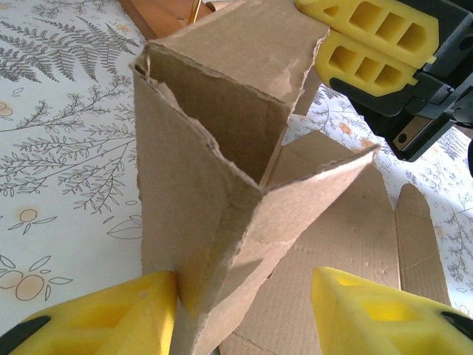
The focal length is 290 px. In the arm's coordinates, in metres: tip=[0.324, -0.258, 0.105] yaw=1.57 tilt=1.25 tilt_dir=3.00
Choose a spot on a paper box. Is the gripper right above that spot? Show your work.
Paper box: at (215, 222)
Going straight down, the gripper lands at: (244, 283)
Gap right in the image ≈ -0.021 m
Gap up in the image ≈ -0.006 m, ignoring height (the point only appears above the landing spot because of the viewpoint)
Image right, in the arm's axes = (cos(yaw), sin(yaw)) = (cos(1.57), sin(1.57)) = (0.001, 1.000)
Image up, in the arm's axes = (-sin(yaw), cos(yaw)) = (-1.000, 0.001)
Move = gap right × image right + gap up × image up = -0.021 × (0.001, 1.000) + (-0.006) × (-1.000, 0.001) = (0.006, -0.021) m
Goal = tip + move = (0.324, -0.258) + (0.006, -0.021) = (0.330, -0.279) m
Distance to move = √(0.006² + (-0.021)²) = 0.022 m
Lined up (within 0.02 m)? 0.022 ≥ 0.02, so no
